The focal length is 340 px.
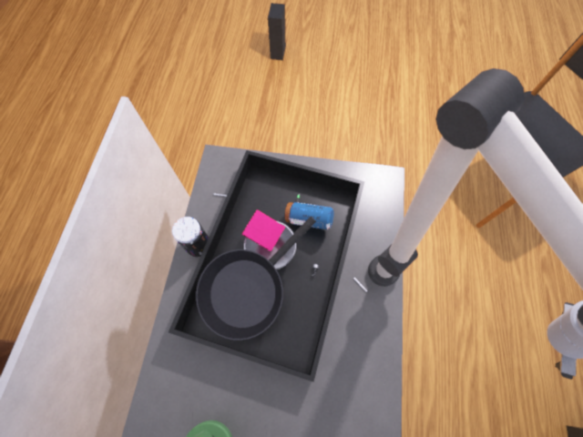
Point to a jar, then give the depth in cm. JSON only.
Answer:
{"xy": [190, 236], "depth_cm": 92.1}

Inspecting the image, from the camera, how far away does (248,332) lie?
0.904 meters

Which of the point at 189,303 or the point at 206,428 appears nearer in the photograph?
the point at 206,428

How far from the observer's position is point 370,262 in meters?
1.029

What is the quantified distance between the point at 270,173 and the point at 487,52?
2165 mm

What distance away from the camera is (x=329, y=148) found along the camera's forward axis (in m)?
2.068

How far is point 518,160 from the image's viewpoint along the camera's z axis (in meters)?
0.402

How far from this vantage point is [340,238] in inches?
41.98

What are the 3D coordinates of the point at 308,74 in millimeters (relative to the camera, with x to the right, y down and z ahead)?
(115, -989, 2305)

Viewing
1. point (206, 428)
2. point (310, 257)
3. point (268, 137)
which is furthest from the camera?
point (268, 137)

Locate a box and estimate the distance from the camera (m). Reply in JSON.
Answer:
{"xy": [263, 230], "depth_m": 0.978}

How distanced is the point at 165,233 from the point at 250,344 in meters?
0.727

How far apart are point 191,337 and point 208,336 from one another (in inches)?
3.02

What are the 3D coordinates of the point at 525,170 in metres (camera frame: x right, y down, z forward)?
(0.279, -0.057, 0.402)

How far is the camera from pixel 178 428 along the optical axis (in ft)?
2.850

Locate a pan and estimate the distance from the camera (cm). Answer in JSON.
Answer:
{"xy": [243, 290], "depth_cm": 95.2}

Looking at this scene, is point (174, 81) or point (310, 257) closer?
point (310, 257)

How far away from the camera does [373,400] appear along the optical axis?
893 mm

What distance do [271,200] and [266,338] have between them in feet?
1.416

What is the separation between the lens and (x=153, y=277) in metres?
1.393
